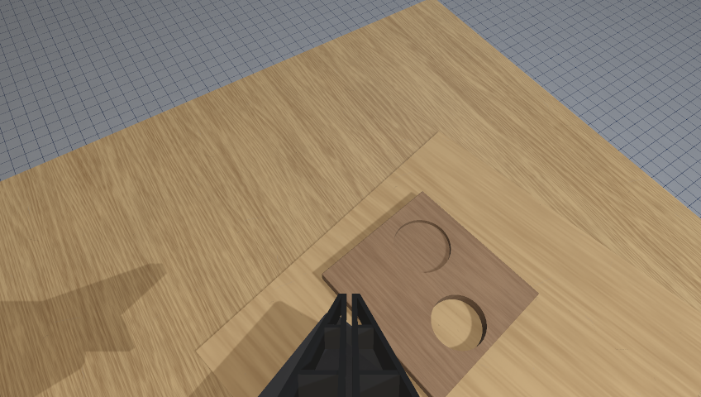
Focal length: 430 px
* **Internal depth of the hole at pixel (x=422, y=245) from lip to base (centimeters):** 0.5 centimetres
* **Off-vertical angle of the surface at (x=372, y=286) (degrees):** 90°
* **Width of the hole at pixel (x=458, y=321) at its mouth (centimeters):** 4.5 centimetres
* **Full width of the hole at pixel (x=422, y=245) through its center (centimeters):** 5.1 centimetres
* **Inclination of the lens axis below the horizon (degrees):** 59°
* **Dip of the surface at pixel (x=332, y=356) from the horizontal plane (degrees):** 0°
